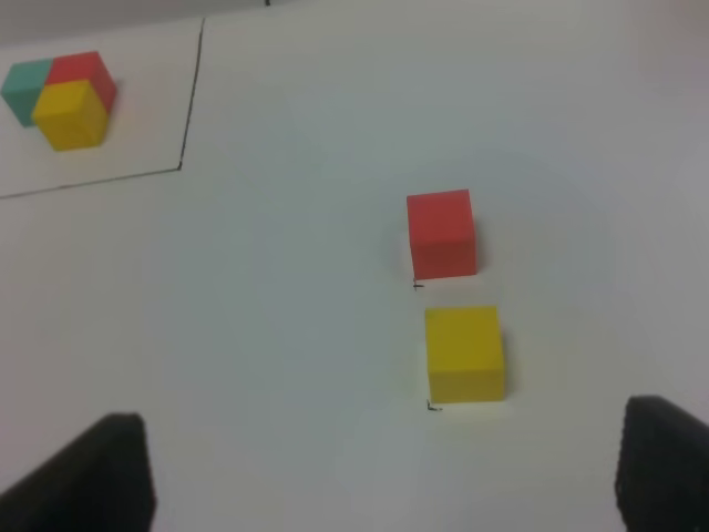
I'm aiming for the red block at (441, 227): left or right from here? Reply in plain English. Right, I think.
Which way is the yellow cube at (463, 340), left or right of the gripper jaws? Reply in plain English. Looks like right.
how far forward along the tool axis is the red block at (441, 227) relative to the finger tips
Measure in centimeters. Reply in plain English. Something like 29.0 centimeters.
